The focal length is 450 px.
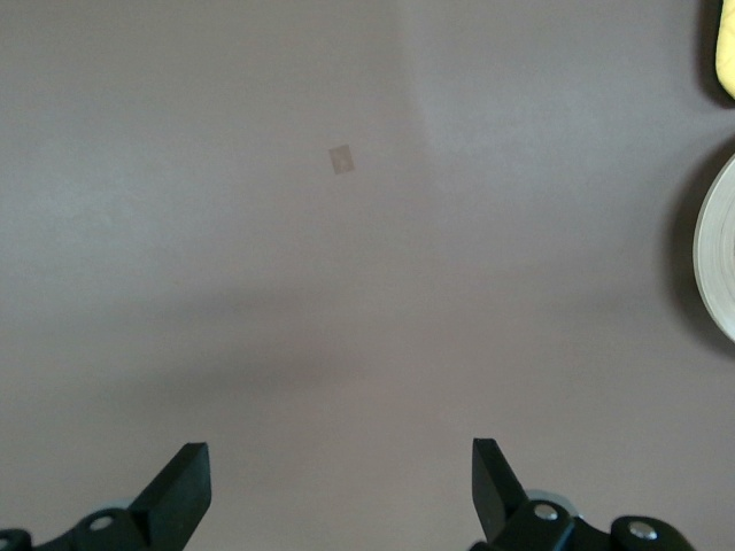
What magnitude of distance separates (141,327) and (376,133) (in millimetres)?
374

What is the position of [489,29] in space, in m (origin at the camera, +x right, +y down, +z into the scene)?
(0.132, -0.279, 0.490)

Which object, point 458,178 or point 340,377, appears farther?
point 340,377

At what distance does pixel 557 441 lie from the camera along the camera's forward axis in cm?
56.5

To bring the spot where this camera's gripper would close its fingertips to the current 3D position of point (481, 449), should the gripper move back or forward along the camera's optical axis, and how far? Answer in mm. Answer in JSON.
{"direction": "back", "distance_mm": 24}

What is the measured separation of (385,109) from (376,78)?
3.5 centimetres

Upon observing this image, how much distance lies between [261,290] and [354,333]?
125mm

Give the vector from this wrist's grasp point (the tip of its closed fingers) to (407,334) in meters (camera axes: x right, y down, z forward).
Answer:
(0.054, 0.004, 0.382)

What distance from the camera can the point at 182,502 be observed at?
12.9 cm

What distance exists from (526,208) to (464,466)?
0.336 meters

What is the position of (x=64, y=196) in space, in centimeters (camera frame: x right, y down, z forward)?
(-36.9, -10.1, 53.1)

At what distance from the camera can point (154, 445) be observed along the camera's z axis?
22.82 inches

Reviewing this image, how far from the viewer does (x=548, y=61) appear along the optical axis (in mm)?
494

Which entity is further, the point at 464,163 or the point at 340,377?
the point at 340,377

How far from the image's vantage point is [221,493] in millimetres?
588

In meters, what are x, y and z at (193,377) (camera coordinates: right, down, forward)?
(-0.226, 0.123, 0.563)

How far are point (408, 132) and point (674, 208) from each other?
324 millimetres

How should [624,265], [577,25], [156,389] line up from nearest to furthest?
[577,25], [624,265], [156,389]

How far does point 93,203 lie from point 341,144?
30.7 centimetres

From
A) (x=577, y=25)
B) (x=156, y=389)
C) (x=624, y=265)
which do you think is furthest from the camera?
(x=156, y=389)

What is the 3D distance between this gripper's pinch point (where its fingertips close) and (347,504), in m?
0.483

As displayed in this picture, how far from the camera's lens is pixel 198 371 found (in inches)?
22.12

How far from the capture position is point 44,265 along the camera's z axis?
0.545 metres

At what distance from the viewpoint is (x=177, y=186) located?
1.725ft

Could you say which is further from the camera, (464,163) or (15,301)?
(15,301)

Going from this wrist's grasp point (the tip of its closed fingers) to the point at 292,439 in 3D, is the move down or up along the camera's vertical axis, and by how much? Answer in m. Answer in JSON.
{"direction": "down", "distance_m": 0.143}

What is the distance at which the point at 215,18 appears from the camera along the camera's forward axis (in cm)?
49.5
